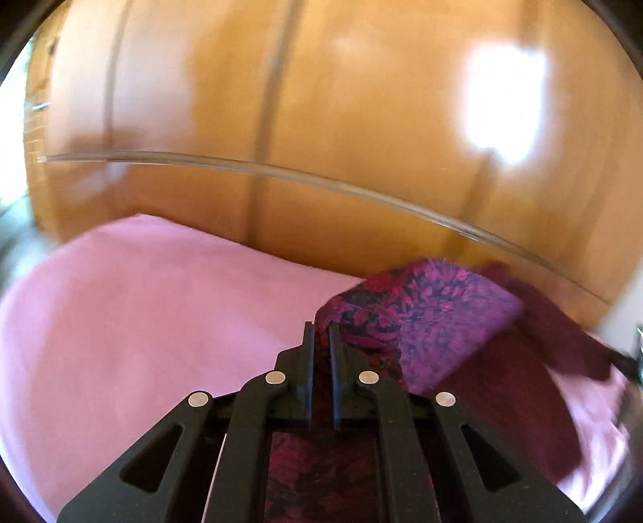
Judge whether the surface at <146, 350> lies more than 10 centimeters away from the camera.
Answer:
Yes
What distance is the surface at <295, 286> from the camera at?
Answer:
36.5 centimeters
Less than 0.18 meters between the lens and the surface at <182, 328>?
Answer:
No
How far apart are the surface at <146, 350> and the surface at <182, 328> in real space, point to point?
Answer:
5.6 centimeters
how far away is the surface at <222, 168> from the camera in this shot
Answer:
45.2 centimeters
